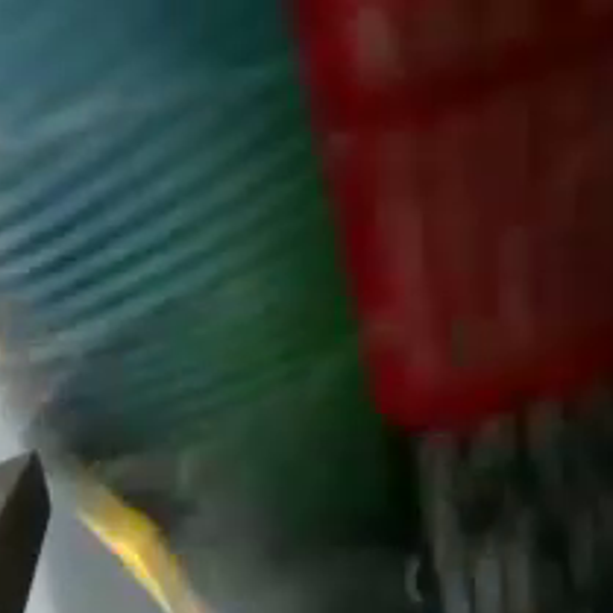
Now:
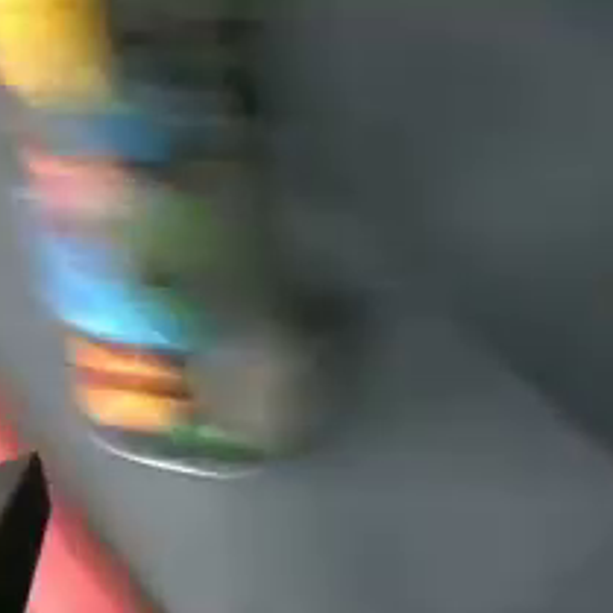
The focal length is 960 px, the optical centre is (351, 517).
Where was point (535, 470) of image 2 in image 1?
out of view
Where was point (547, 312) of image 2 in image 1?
out of view
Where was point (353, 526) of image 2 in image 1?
out of view
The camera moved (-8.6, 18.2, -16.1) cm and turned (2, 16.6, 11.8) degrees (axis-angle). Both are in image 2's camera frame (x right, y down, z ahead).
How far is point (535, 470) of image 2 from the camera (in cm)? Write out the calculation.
In image 1: out of view, so can't triangulate
Estimated depth ≈ 27.9 cm
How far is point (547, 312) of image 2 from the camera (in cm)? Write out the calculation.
In image 1: out of view, so can't triangulate
Estimated depth ≈ 31.5 cm
